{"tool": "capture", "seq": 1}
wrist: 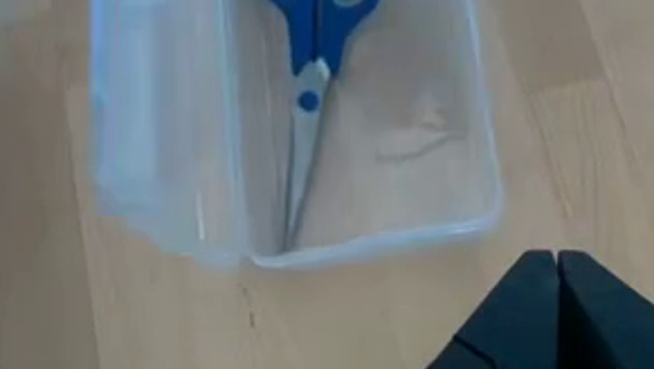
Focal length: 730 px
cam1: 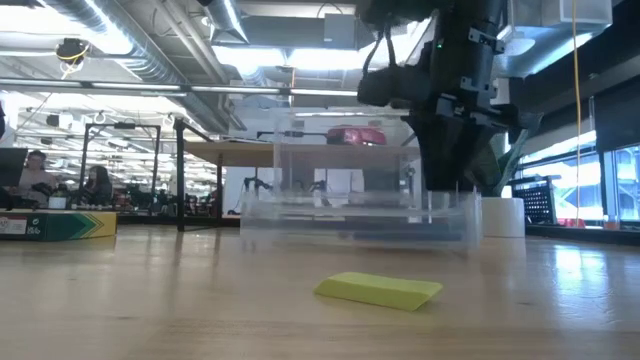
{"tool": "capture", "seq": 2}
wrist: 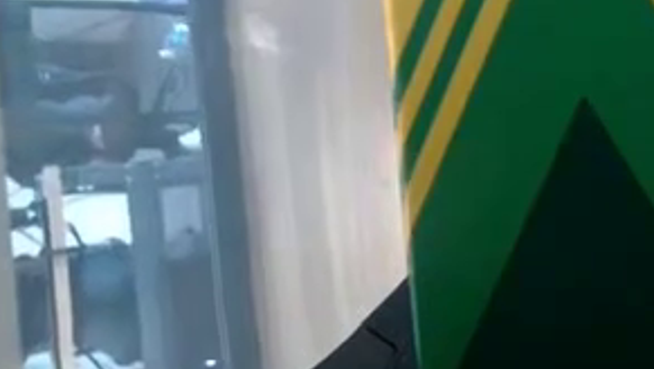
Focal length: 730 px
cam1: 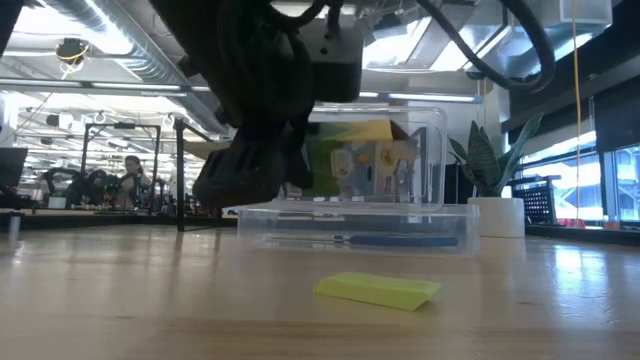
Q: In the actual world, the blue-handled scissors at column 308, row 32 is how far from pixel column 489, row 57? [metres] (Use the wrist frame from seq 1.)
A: approx. 0.099 m
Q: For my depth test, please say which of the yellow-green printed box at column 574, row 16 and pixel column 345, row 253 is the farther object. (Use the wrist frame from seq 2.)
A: pixel column 345, row 253
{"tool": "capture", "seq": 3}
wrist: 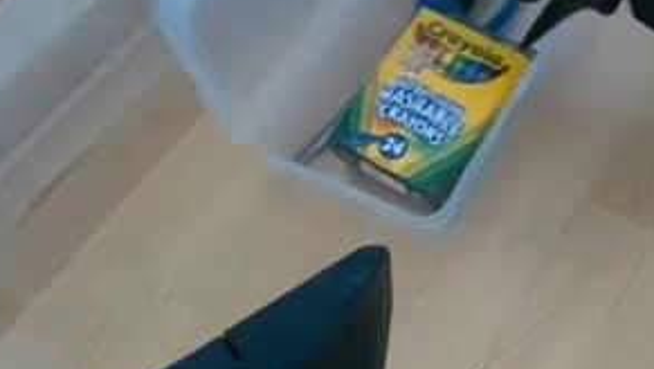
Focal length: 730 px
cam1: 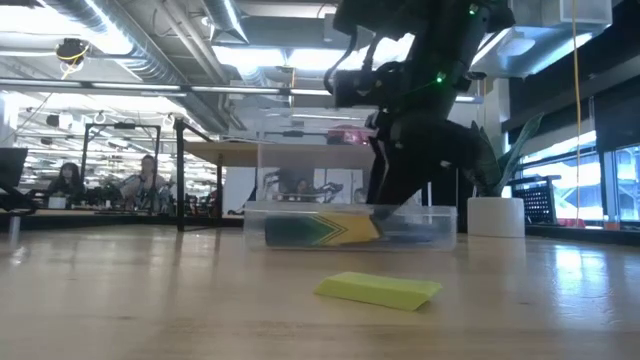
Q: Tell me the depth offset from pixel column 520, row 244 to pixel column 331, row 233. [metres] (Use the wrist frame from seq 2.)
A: approx. 0.323 m
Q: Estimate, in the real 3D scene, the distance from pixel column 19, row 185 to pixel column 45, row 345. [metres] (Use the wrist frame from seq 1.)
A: approx. 0.086 m
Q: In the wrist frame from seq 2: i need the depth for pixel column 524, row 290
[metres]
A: approx. 0.056 m
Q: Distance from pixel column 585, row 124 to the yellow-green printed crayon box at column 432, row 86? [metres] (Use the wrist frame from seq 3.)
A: approx. 0.094 m
